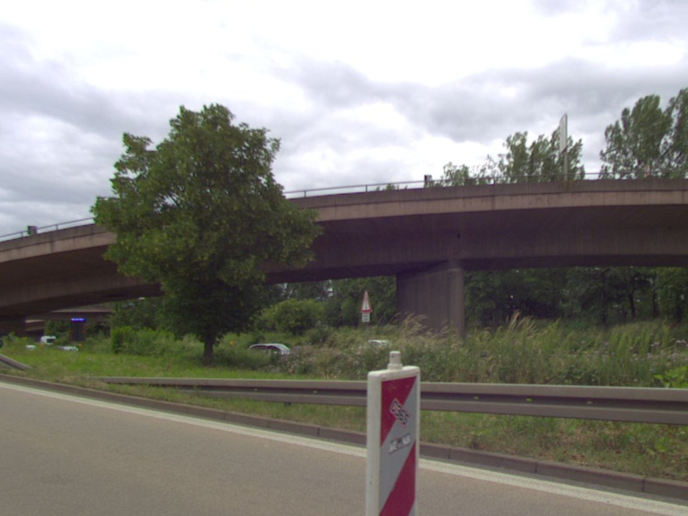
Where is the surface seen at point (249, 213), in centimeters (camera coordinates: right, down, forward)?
(-258, -119, 1906)

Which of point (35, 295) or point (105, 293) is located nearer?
point (105, 293)

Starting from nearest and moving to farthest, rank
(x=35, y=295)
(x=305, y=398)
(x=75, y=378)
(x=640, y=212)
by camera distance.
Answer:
(x=305, y=398) < (x=75, y=378) < (x=640, y=212) < (x=35, y=295)

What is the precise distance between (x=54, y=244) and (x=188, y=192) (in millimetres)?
22911

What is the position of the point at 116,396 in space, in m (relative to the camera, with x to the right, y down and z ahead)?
(-3.93, 2.35, 11.86)

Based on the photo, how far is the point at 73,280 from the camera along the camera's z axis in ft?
142

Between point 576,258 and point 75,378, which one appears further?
point 576,258

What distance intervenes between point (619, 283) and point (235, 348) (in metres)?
35.8

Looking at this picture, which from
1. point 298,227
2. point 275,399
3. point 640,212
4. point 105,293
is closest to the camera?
point 275,399

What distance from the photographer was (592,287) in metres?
49.0

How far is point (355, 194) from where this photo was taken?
31531mm

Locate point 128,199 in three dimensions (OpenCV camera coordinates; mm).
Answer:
(-6210, -1612, 20217)

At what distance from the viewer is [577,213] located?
31394mm

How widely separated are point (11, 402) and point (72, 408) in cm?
149

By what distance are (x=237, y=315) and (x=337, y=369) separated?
5.43 meters

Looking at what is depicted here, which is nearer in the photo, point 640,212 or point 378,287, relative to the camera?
point 640,212

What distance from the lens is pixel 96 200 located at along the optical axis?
19.9 meters

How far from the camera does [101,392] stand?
40.3ft

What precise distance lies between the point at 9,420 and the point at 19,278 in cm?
3863

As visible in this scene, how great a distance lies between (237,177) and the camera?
62.8ft

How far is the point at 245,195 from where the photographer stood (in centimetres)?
1890

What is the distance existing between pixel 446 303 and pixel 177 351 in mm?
15870

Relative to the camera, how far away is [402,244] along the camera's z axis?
3496cm
